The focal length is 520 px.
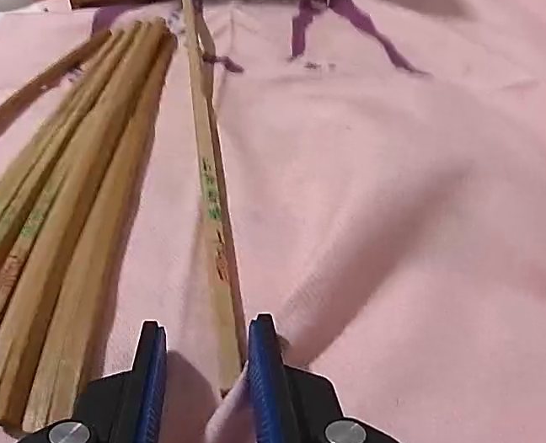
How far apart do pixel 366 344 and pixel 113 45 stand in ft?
0.634

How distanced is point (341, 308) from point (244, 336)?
0.026 m

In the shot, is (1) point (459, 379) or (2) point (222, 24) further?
(2) point (222, 24)

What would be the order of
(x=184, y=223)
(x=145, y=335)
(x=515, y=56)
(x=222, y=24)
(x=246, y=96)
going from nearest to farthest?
(x=145, y=335) < (x=184, y=223) < (x=246, y=96) < (x=515, y=56) < (x=222, y=24)

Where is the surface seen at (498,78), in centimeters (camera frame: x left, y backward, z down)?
(-10.2, -20.9, -6.2)

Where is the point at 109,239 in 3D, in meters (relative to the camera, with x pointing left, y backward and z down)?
(0.048, -0.149, 0.006)

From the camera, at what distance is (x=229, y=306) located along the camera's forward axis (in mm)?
133

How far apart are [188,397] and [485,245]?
0.094m

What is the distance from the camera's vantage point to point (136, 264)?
0.476ft

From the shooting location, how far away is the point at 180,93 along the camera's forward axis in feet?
0.686

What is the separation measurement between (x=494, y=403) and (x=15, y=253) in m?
0.141

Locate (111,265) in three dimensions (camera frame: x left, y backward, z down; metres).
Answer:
(0.046, -0.145, 0.013)

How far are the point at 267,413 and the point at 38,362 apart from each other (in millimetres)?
69

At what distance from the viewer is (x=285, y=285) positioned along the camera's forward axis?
137mm

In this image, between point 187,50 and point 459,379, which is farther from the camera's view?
point 187,50

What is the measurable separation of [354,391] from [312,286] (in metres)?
0.031

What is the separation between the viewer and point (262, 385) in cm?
9.7

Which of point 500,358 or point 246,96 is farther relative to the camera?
point 246,96

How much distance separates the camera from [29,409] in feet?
0.363

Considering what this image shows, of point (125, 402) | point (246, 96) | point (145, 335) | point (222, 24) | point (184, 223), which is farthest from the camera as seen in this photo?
point (222, 24)

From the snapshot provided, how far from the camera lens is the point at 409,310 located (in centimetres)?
13.2

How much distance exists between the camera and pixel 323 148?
177 millimetres

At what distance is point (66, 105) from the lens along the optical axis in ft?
0.671
